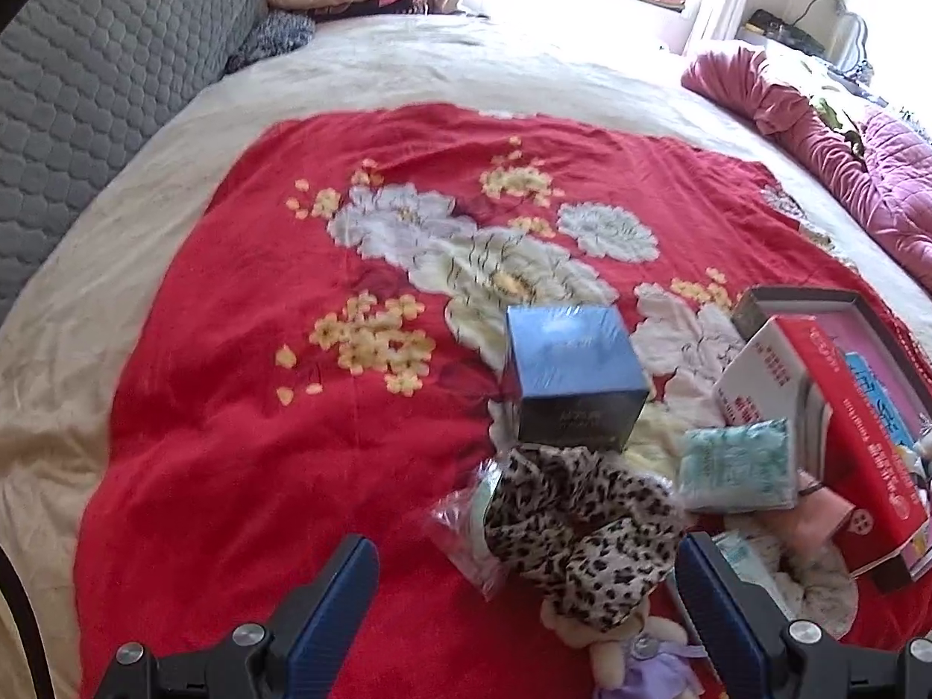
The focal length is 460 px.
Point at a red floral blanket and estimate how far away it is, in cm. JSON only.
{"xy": [237, 381], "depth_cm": 27.2}
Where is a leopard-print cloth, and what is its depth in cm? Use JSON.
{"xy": [580, 530], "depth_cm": 22.2}
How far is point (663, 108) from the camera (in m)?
0.80
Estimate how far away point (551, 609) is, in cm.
21.8
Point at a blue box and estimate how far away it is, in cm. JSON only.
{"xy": [580, 366], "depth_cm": 26.1}
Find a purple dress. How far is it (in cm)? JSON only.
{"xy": [643, 679], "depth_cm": 19.3}
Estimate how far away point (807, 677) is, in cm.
5.7
